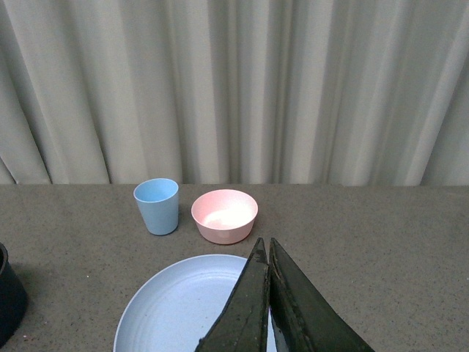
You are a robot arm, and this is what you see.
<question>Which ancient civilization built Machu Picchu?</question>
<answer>The Inca</answer>
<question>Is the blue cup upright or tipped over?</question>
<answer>Upright</answer>
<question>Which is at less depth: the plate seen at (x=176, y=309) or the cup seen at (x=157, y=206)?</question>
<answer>The plate, by the look of it.</answer>
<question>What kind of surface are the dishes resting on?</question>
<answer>They are resting on a flat, dark grey tabletop with a speckled look.</answer>
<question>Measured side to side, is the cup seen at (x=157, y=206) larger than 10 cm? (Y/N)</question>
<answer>N</answer>
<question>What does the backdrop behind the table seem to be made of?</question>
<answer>It seems to be made of hanging fabric, like a curtain.</answer>
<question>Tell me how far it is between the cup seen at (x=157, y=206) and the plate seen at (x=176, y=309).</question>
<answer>Around 17.0 cm.</answer>
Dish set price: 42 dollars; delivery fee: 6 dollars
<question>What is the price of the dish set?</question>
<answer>The dish set costs 42 dollars.</answer>
